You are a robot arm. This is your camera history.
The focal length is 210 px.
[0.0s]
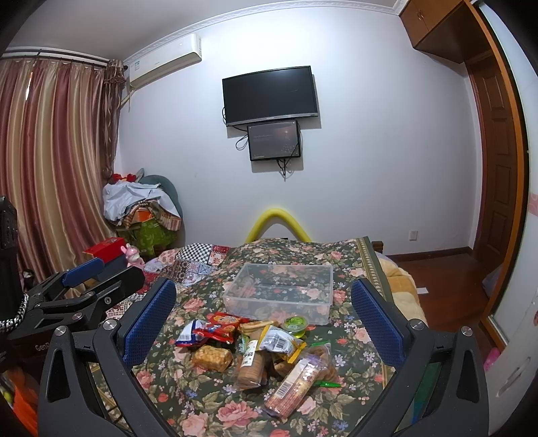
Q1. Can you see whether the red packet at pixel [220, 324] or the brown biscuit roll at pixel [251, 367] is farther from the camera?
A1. the red packet

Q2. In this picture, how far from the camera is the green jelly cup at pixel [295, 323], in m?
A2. 0.40 m

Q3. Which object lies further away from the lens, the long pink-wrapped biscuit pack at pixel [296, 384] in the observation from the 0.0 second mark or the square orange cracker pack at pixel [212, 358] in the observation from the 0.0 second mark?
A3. the square orange cracker pack

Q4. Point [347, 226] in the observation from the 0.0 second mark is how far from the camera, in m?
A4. 1.62 m

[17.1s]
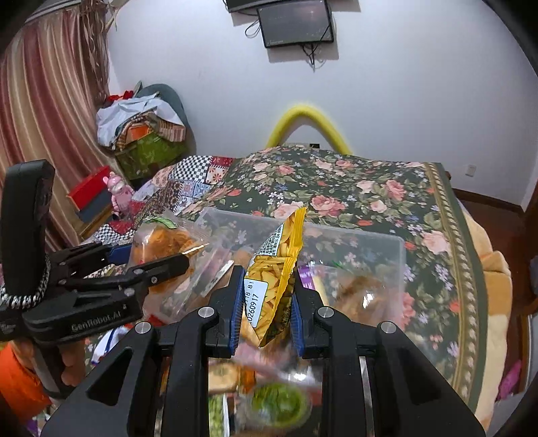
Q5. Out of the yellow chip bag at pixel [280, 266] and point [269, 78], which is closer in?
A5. the yellow chip bag at pixel [280, 266]

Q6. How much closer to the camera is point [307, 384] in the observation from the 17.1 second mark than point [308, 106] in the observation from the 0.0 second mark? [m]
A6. 1.20 m

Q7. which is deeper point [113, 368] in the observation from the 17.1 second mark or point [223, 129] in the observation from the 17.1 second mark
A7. point [223, 129] in the observation from the 17.1 second mark

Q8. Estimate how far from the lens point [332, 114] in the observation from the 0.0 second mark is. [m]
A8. 1.38 m

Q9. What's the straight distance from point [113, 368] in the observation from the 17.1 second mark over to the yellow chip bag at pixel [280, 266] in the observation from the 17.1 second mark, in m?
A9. 0.09 m

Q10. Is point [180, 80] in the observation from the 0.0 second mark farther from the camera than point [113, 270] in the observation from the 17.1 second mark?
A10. yep

